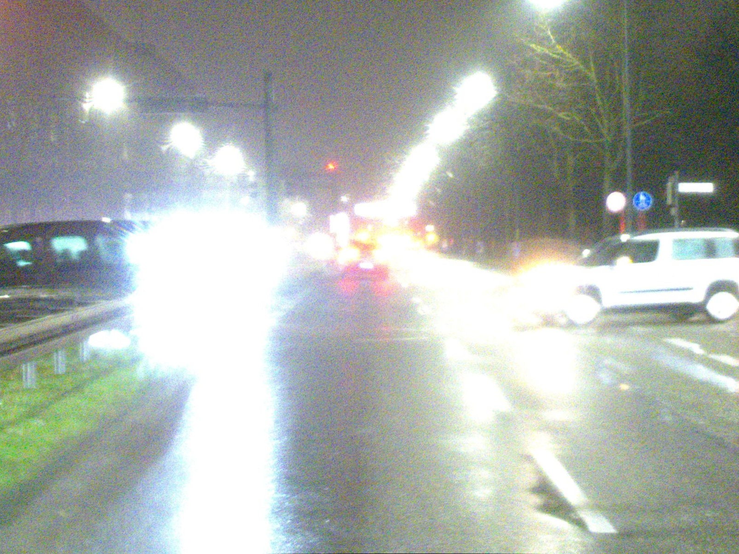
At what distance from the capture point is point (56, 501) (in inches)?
369

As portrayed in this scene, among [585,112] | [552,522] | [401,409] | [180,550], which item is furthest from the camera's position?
[585,112]

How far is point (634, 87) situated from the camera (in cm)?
5709

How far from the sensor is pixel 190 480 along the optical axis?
10362mm

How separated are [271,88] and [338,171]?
2.83m

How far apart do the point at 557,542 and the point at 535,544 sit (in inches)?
5.0

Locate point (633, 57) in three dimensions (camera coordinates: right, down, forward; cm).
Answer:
(940, -775, 5607)

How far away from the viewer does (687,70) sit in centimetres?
5339

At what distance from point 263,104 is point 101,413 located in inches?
1322

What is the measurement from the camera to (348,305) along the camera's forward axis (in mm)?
42371

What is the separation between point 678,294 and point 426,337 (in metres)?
5.45

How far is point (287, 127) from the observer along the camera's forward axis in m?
45.4

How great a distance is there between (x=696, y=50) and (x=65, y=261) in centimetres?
3702

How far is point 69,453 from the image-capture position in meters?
10.6

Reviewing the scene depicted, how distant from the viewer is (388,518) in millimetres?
8968

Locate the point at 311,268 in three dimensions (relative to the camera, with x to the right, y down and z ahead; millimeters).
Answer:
(-1560, -217, 42334)

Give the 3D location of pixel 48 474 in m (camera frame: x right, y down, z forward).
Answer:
(-1.97, 1.20, 9.75)

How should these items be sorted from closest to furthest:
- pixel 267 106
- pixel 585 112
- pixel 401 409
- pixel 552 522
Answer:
pixel 552 522 → pixel 401 409 → pixel 267 106 → pixel 585 112

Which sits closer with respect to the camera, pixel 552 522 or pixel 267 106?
pixel 552 522

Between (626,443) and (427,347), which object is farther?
(427,347)

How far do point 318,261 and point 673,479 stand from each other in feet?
106

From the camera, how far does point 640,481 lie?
1053 cm

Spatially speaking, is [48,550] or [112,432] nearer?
[48,550]
